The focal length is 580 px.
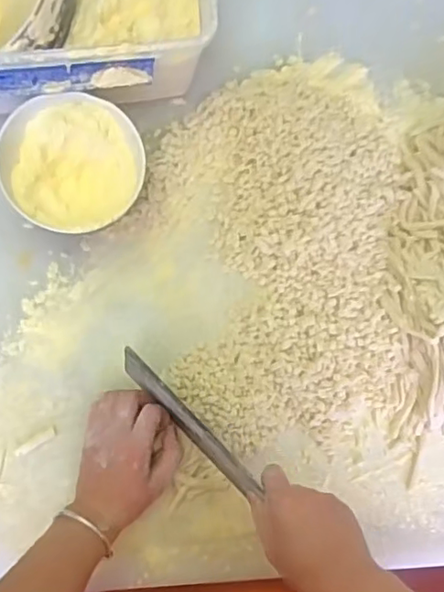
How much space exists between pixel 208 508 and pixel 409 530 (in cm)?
23.1

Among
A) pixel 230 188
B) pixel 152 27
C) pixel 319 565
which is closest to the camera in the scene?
pixel 319 565

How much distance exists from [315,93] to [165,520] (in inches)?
20.17

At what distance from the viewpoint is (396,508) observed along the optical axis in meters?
0.64

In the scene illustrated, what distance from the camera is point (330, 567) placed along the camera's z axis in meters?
0.44

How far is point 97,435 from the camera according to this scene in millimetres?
550

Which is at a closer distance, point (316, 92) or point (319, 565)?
point (319, 565)

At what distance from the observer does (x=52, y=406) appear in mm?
593

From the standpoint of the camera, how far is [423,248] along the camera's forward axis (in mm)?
674

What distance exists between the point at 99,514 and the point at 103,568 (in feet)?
0.24

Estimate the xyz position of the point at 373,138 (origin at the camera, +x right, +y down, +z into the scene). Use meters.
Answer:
(0.173, -0.177, 0.707)

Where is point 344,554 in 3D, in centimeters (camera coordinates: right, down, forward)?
(9.7, 20.5, 44.0)

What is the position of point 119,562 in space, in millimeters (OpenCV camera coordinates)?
(-106, 277, 565)

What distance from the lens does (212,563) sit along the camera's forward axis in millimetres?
591

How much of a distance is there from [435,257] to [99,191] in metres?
0.37

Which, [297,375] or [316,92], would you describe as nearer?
[297,375]

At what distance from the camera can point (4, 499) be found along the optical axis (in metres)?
0.56

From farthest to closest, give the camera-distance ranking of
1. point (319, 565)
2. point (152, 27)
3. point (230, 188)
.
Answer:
point (230, 188) → point (152, 27) → point (319, 565)

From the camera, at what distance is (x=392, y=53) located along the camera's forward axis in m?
0.75

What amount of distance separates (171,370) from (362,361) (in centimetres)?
21.3

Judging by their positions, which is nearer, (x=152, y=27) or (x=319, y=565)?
(x=319, y=565)

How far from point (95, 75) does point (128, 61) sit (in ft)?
0.12

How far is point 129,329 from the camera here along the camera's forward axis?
62.8 centimetres
